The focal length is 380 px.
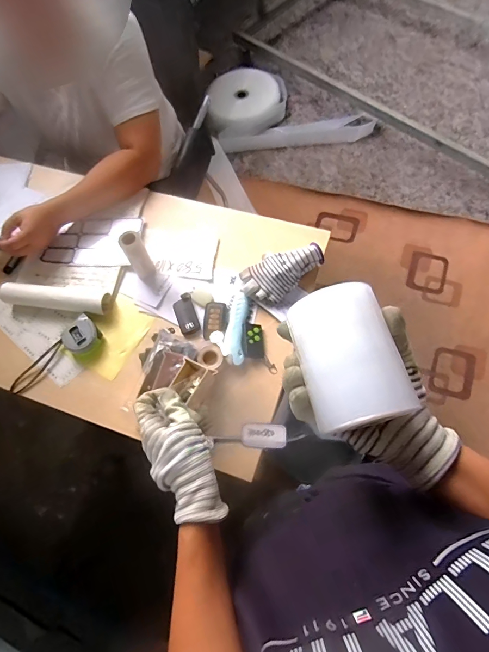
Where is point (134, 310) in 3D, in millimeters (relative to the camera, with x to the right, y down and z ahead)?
(-211, -29, 710)

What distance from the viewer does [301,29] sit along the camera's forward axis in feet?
7.04

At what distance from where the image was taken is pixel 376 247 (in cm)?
151.4

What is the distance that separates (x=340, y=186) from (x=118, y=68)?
1051 millimetres

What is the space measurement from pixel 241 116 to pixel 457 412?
64.62 inches

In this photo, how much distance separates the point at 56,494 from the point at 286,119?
76.75 inches

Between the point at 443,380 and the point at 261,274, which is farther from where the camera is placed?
the point at 443,380

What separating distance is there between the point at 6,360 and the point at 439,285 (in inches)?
56.34

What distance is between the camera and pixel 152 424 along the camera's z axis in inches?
14.89

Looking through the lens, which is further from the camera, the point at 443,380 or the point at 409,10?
the point at 409,10

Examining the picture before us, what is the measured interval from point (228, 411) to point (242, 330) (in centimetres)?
14.2

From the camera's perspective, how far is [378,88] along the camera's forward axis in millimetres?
1984

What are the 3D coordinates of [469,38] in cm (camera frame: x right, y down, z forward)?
(110.0, -140.5, 192.9)

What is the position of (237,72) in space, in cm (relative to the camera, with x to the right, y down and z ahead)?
(-3.8, -121.0, 184.8)

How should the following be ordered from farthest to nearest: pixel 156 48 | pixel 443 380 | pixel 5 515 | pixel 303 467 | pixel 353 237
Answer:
pixel 353 237 > pixel 443 380 > pixel 5 515 > pixel 156 48 > pixel 303 467

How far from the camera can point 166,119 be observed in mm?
1095

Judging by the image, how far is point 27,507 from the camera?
1189mm

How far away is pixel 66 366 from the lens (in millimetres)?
673

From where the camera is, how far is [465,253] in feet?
4.79

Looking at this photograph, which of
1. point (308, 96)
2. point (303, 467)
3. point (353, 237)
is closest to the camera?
point (303, 467)

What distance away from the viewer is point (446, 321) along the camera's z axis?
1402 mm

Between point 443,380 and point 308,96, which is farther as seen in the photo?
point 308,96

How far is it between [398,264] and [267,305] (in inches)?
39.36
